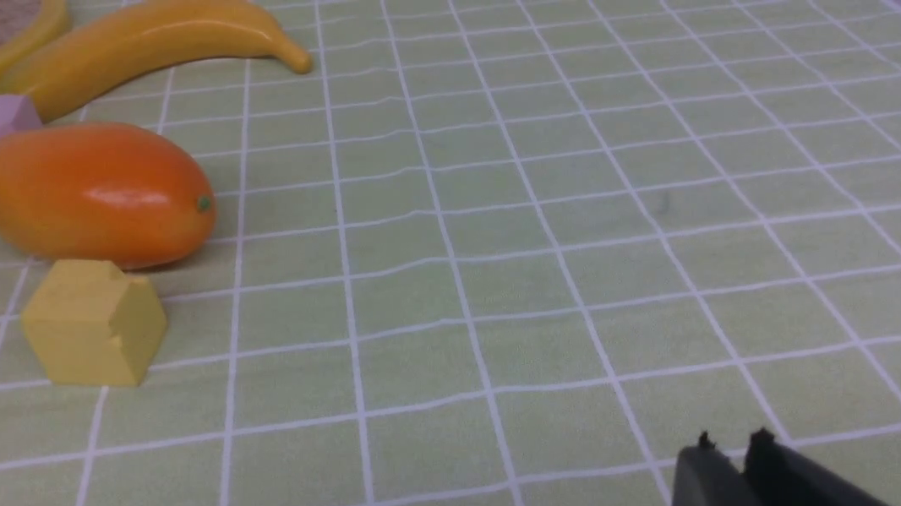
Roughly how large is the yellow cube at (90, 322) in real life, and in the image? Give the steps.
Physical span ≈ 5.3 cm
Edge pixels: (21, 320), (166, 325)
Span in the image = √((166 − 21)² + (325 − 320)²) = 145 px
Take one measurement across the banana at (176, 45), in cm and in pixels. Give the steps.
Physical span ≈ 17.0 cm
Edge pixels: (1, 79), (281, 26)
Span in the image = √((281 − 1)² + (79 − 26)²) = 285 px
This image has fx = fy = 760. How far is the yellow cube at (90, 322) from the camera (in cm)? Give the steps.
Distance from the camera = focal length × physical span ÷ span in the image = 760 × 5.3 ÷ 145 = 27.8 cm
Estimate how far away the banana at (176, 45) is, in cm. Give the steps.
Distance from the camera = focal length × physical span ÷ span in the image = 760 × 17.0 ÷ 285 = 45.3 cm
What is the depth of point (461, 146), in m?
0.413
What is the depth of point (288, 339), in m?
0.313
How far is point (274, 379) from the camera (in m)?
0.297
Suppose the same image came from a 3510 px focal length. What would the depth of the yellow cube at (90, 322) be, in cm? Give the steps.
Distance from the camera = focal length × physical span ÷ span in the image = 3510 × 5.3 ÷ 145 = 128.3 cm
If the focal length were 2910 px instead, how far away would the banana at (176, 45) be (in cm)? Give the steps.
Distance from the camera = focal length × physical span ÷ span in the image = 2910 × 17.0 ÷ 285 = 173.6 cm
